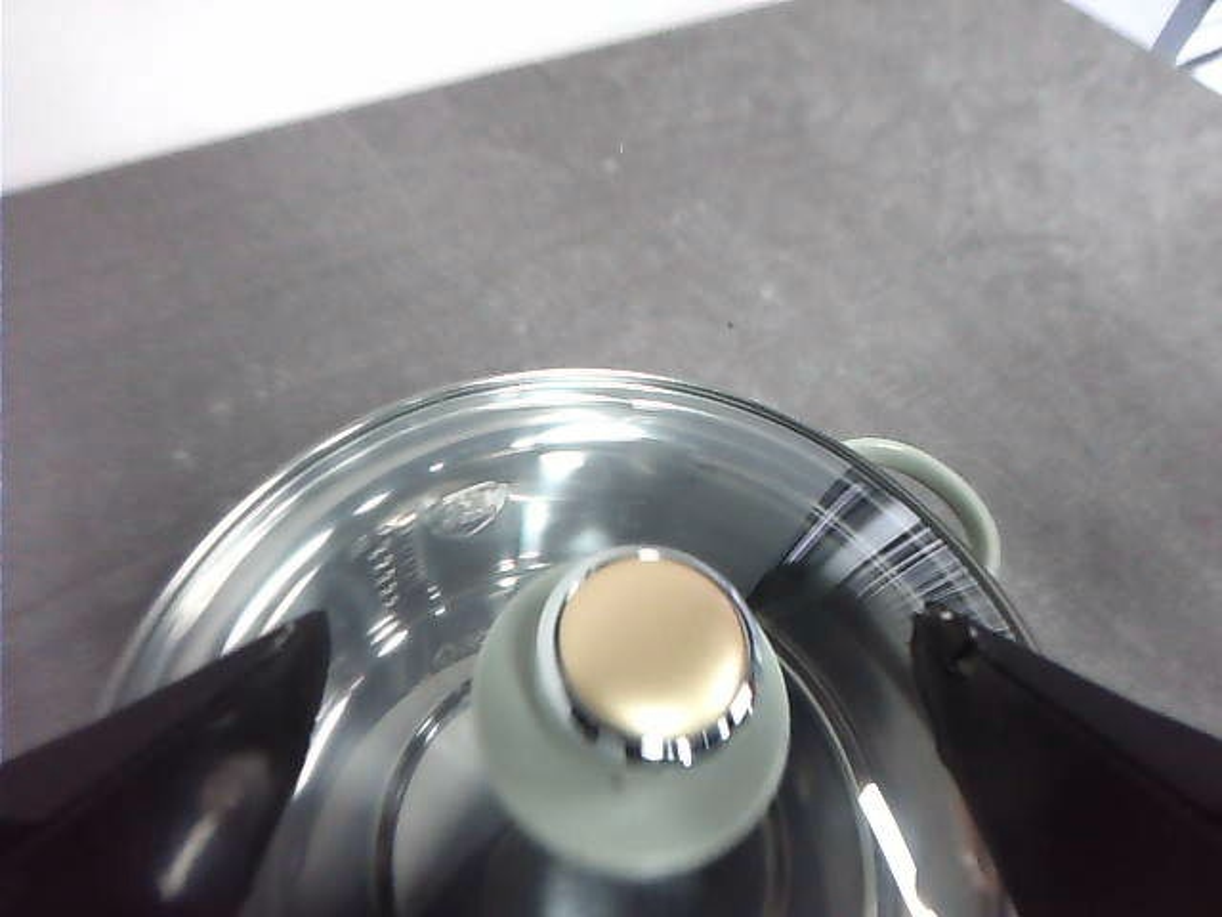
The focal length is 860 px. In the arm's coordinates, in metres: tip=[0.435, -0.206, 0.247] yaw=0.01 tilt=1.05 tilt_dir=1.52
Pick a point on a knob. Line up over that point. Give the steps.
Knob: pixel (648, 717)
Spot straight below the gripper: (599, 755)
Offset right in the picture ≈ 0.009 m
Offset up in the picture ≈ 0.006 m
Picture right, in the arm's axes = (cos(yaw), sin(yaw)) = (cos(0.01), sin(0.01)) = (1.000, 0.010)
Picture up, in the arm's axes = (-sin(yaw), cos(yaw)) = (-0.010, 1.000)
Move = offset right × picture right + offset up × picture up = 0.009 × (1.000, 0.010) + 0.006 × (-0.010, 1.000) = (0.009, 0.006) m
Target = tip + move = (0.435, -0.206) + (0.009, 0.006) = (0.444, -0.200) m
Distance to move = √(0.009² + 0.006²) = 0.011 m
Already lined up (within 0.02 m)? 0.011 < 0.02, so yes
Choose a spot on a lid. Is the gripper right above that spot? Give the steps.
Lid: pixel (461, 518)
Spot straight below the gripper: (599, 755)
Offset right in the picture ≈ -0.041 m
Offset up in the picture ≈ 0.100 m
Picture right, in the arm's axes = (cos(yaw), sin(yaw)) = (cos(0.01), sin(0.01)) = (1.000, 0.010)
Picture up, in the arm's axes = (-sin(yaw), cos(yaw)) = (-0.010, 1.000)
Move = offset right × picture right + offset up × picture up = -0.041 × (1.000, 0.010) + 0.100 × (-0.010, 1.000) = (-0.042, 0.100) m
Target = tip + move = (0.435, -0.206) + (-0.042, 0.100) = (0.393, -0.106) m
Distance to move = √((-0.042)² + 0.100²) = 0.108 m
Lined up (within 0.02 m)? 0.108 ≥ 0.02, so no
